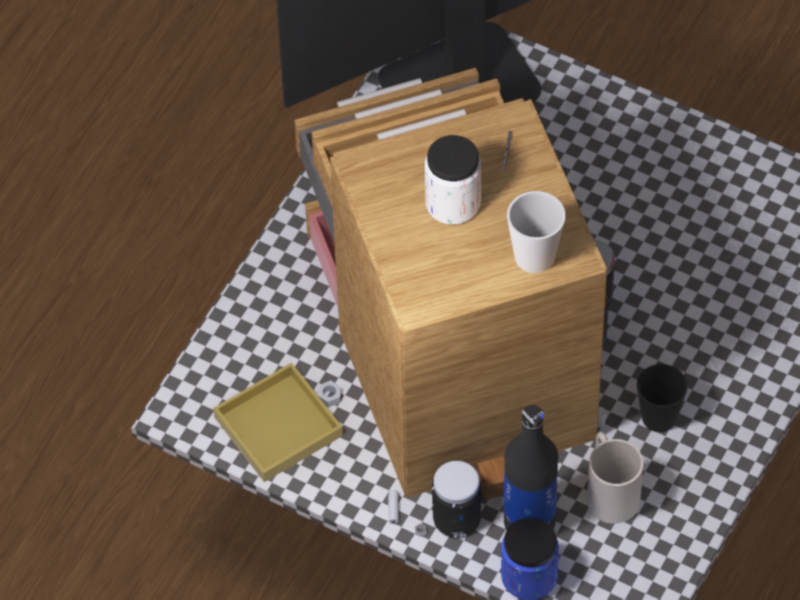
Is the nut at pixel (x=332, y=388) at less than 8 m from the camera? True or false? True
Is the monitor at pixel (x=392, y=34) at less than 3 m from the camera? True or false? False
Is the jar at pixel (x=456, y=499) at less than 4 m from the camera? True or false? False
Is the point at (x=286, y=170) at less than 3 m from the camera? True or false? False
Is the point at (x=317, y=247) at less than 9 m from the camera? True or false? True
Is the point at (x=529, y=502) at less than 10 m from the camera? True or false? True
